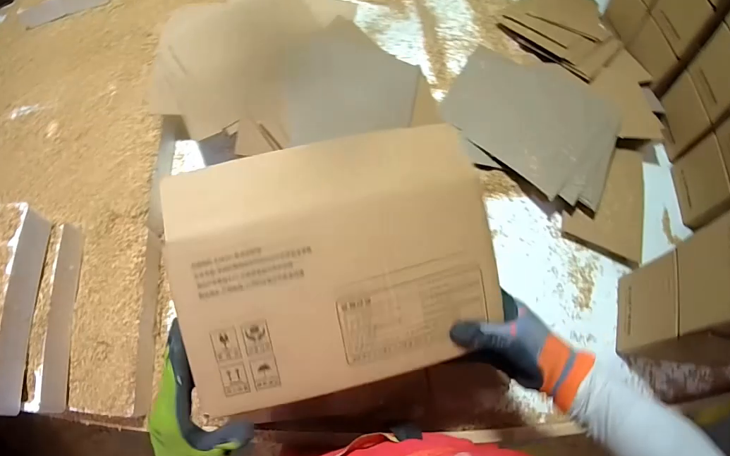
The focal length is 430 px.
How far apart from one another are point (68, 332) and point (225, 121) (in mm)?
419

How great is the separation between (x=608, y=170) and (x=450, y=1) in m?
0.527

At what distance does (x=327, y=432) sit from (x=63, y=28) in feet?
3.472

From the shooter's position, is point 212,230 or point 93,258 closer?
point 212,230

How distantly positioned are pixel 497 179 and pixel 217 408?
590 mm

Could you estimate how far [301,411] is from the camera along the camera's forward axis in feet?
1.817

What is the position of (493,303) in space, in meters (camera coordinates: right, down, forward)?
(0.130, 0.070, 0.412)

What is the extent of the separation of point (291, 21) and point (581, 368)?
0.677 metres

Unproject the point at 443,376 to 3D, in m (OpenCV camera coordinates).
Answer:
(0.117, 0.206, 0.587)

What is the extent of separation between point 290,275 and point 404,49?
0.657 m

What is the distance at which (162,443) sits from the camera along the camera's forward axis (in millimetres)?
333

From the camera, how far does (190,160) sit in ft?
2.398

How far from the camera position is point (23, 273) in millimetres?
450

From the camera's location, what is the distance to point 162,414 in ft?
1.097

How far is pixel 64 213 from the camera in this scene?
60.8 cm

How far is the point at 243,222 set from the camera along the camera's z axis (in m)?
0.362

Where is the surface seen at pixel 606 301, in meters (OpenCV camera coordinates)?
(0.445, 0.113, 0.689)

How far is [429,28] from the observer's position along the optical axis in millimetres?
889

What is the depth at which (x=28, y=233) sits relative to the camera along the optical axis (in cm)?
46.0
